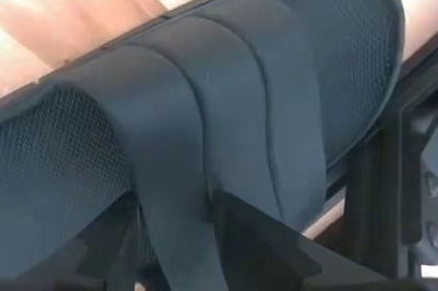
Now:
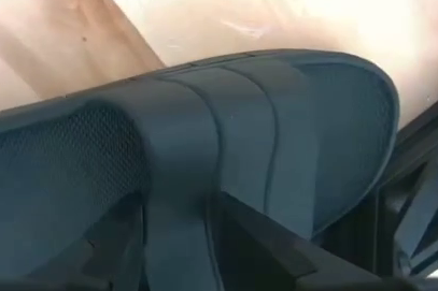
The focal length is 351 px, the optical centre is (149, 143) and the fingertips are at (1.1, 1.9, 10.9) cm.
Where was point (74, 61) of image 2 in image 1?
[62, 10]
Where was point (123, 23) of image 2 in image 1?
out of view
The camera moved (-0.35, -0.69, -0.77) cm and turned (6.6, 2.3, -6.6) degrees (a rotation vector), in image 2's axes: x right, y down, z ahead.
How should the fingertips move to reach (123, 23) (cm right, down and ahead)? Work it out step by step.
In image 1: out of view, so can't triangulate
Depth ≈ 13.7 cm
Right of the camera = (x − centre x) × depth / focal length = (123 − 149) × 13.7 / 351 = -1.0 cm
Down from the camera = (y − centre y) × depth / focal length = (23 − 143) × 13.7 / 351 = -4.7 cm
Offset = (right, down, depth) − fingertips = (-1.0, -4.7, 13.7) − (1.1, 1.9, 10.9) = (-2.1, -6.6, 2.8) cm
If I closed now, would that point be between the fingertips? no
